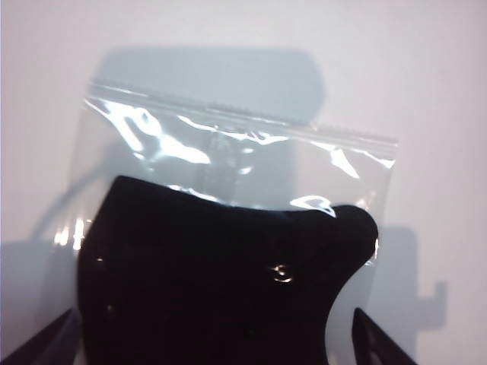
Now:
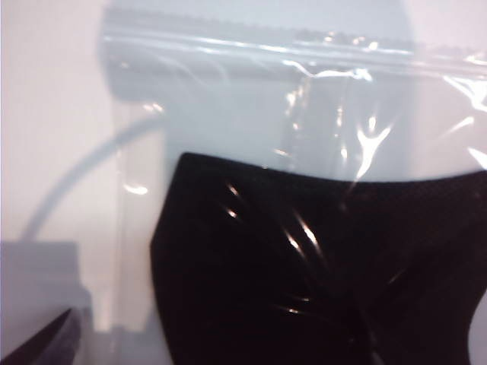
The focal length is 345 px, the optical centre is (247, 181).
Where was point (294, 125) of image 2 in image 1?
[204, 166]
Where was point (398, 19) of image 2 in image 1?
[277, 101]
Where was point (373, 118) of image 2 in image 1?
[260, 165]
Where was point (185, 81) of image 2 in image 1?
[129, 130]
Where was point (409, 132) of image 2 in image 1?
[285, 175]
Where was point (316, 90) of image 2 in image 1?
[222, 143]
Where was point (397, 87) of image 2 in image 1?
[276, 144]
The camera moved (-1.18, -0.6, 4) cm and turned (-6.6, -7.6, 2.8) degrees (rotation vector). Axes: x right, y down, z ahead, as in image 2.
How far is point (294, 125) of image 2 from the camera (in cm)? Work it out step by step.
In image 1: (204, 166)
Lens distortion: small
Without the rotation = (204, 166) rotated by (6.6, 7.6, -2.8) degrees = (248, 127)
Disparity in x = 248 − 294 = -46 px
Pixels from centre = 248 − 247 = 1 px
Depth = (focal length × move right − pixels from centre × move ahead) / disparity = (345 × (-1.18) − 1 × 4) / (-46) = (-407.1 − 4) / (-46) = -411.1 / (-46) = 8.9 cm
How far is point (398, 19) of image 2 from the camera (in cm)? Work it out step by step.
In image 1: (277, 101)
Lens distortion: small
Without the rotation = (277, 101) rotated by (6.6, 7.6, -2.8) degrees = (321, 53)
Disparity in x = 321 − 398 = -77 px
Pixels from centre = 321 − 247 = 74 px
Depth = (focal length × move right − pixels from centre × move ahead) / disparity = (345 × (-1.18) − 74 × 4) / (-77) = (-407.1 − 296) / (-77) = -703.1 / (-77) = 9.1 cm
